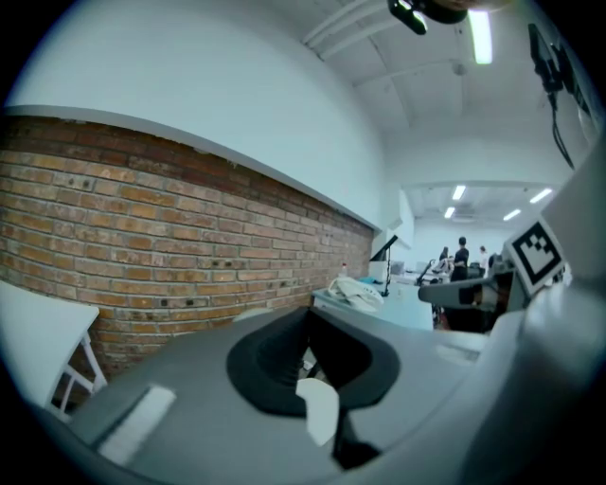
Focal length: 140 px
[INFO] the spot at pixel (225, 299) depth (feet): 1.9
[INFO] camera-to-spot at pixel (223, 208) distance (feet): 1.9
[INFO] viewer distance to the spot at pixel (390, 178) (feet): 6.1
